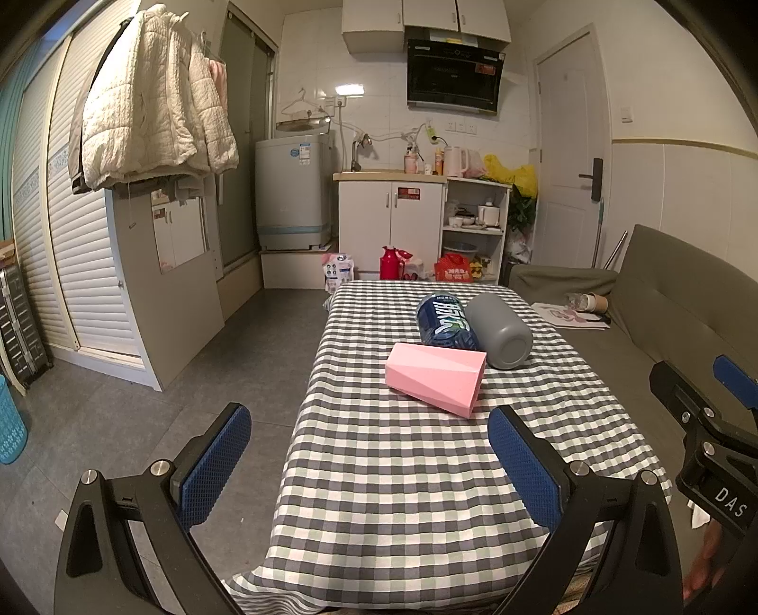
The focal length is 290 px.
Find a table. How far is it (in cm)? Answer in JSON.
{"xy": [363, 457], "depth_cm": 23.7}
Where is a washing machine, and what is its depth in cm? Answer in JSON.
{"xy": [294, 194], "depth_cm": 173.2}
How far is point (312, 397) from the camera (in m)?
0.300
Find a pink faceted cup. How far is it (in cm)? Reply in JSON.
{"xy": [436, 379], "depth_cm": 27.1}
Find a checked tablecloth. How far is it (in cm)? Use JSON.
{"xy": [403, 473], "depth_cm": 22.1}
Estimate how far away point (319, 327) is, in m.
1.532
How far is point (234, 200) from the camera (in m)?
1.579
